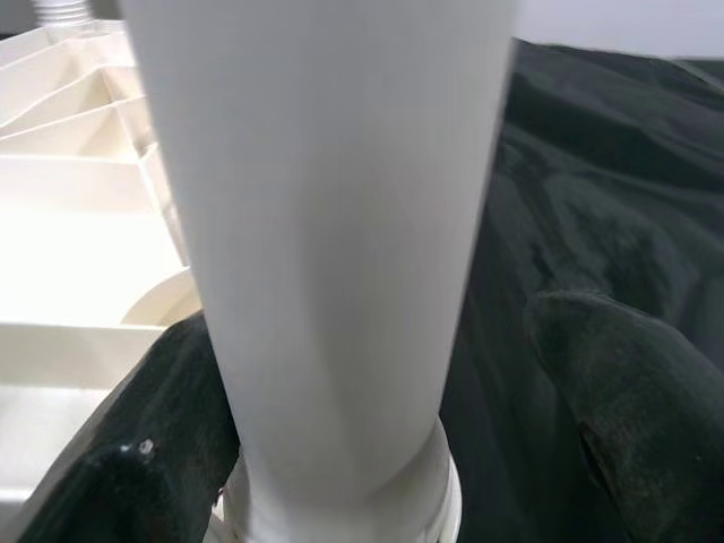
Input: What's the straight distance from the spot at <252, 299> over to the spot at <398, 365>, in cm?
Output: 2.0 centimeters
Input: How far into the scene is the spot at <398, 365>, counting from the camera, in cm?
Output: 5.8 centimeters
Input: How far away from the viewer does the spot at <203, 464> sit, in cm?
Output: 6.3 centimeters
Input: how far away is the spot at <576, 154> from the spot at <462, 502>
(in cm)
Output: 20.0 centimeters
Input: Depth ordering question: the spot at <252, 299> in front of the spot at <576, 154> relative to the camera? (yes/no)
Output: yes
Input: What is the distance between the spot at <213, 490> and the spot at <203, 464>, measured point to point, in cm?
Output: 0.5 centimeters
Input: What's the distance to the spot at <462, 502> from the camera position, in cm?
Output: 9.7 centimeters
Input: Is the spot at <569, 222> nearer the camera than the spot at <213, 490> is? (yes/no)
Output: no
